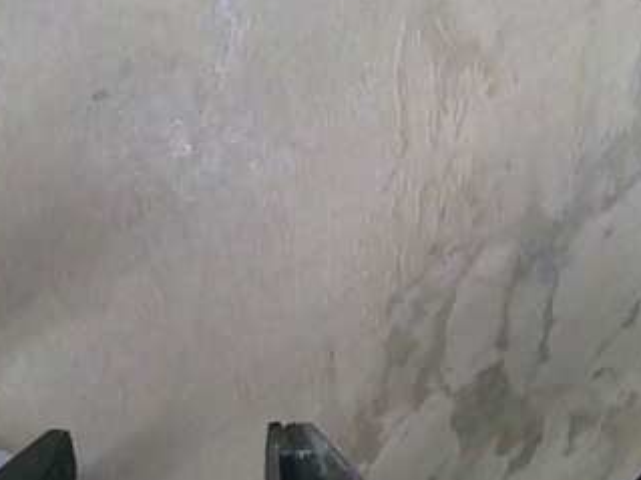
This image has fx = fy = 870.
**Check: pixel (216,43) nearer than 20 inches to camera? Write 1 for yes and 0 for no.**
1

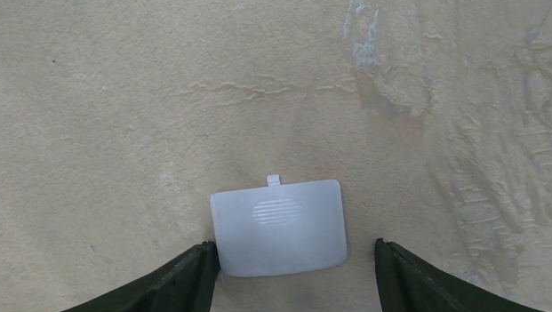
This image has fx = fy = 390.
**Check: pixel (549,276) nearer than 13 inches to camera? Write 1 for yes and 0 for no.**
1

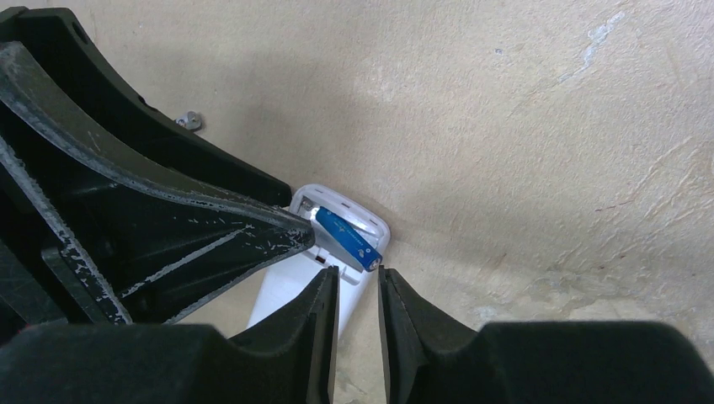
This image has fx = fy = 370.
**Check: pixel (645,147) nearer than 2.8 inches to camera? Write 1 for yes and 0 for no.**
0

